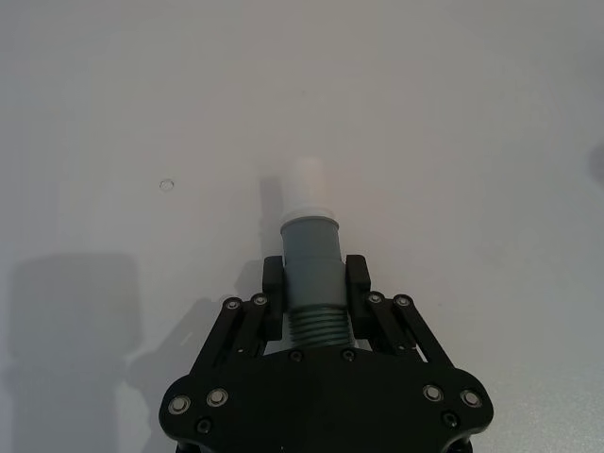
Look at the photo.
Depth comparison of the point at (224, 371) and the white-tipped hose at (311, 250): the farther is the white-tipped hose at (311, 250).
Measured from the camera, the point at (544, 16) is 232 mm away.
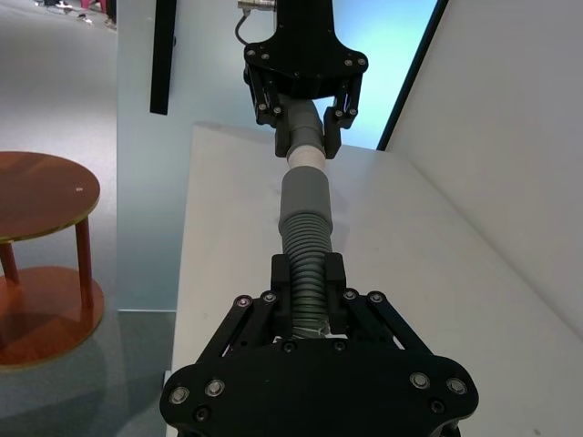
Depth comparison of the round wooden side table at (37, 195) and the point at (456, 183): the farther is the round wooden side table at (37, 195).
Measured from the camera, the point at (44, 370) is 964 mm away.
